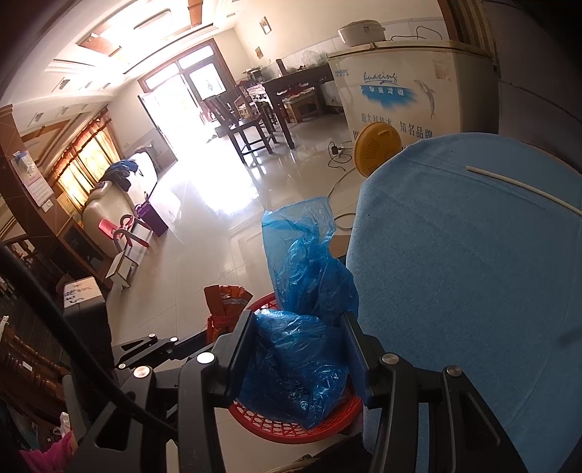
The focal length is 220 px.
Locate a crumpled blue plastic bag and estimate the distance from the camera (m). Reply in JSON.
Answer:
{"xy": [302, 328], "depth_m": 0.108}

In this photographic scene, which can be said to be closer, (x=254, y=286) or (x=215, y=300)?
(x=215, y=300)

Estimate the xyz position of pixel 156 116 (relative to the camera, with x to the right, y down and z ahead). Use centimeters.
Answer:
(-296.2, -304.2, 348.1)

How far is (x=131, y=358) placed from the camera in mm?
151

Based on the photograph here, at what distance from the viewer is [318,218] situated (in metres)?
0.152

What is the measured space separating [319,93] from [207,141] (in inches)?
102.70

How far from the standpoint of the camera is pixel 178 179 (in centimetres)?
311.9

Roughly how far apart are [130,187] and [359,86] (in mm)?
2986

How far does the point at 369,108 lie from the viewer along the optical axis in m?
1.192

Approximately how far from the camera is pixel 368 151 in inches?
39.53

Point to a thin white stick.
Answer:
(526, 187)

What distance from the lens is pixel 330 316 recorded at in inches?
4.74

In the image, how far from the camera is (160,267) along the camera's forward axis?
167.4 centimetres

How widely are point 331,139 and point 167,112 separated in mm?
4019

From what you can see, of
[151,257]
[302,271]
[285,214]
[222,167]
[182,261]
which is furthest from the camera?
[222,167]

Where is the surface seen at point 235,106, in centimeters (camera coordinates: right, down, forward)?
(-108.4, -289.1, 349.8)

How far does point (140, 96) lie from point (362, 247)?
18.002 ft

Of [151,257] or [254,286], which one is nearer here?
[254,286]

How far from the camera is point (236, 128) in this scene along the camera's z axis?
2.147 meters
